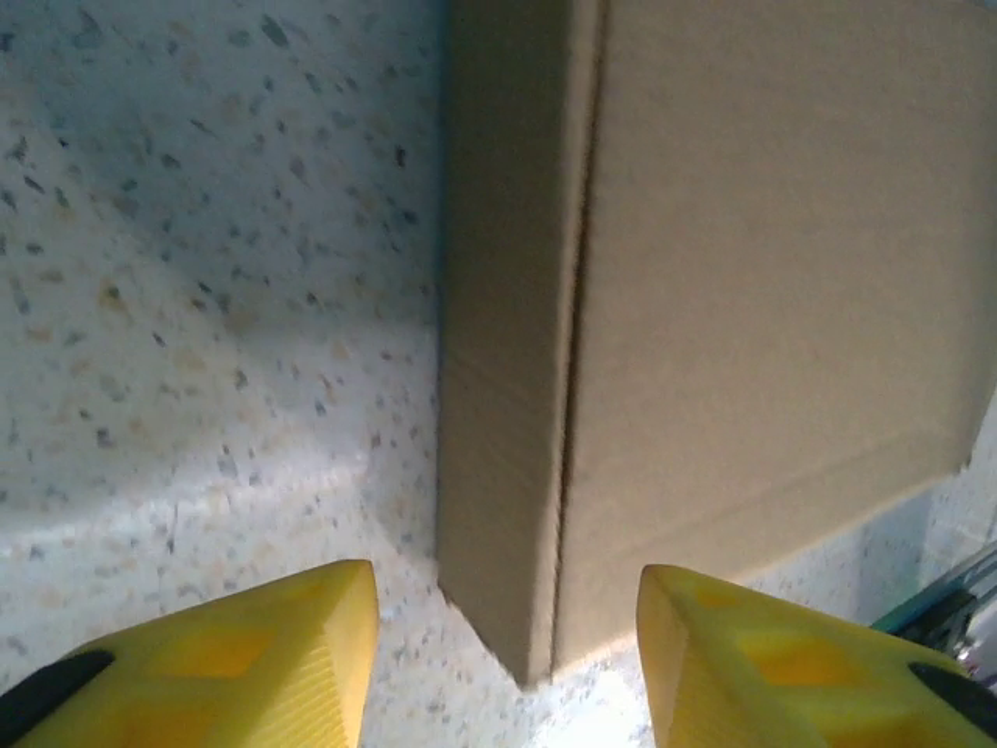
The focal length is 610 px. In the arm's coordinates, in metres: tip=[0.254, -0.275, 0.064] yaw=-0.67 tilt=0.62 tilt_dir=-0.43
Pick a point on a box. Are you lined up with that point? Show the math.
Box: at (722, 261)
Where the gripper would land, going straight down: (371, 463)
Error right in the image ≈ 0.056 m
Error up in the image ≈ 0.045 m
Image right, in the arm's axes = (cos(yaw), sin(yaw)) = (cos(-0.67), sin(-0.67)) = (0.784, -0.621)
Image up, in the arm's axes = (-sin(yaw), cos(yaw)) = (0.621, 0.784)
Move = error right × image right + error up × image up = 0.056 × (0.784, -0.621) + 0.045 × (0.621, 0.784) = (0.072, 0.001) m
Goal = tip + move = (0.254, -0.275) + (0.072, 0.001) = (0.326, -0.274) m
Distance to move = √(0.072² + 0.001²) = 0.072 m
Lined up (within 0.02 m)? 0.072 ≥ 0.02, so no
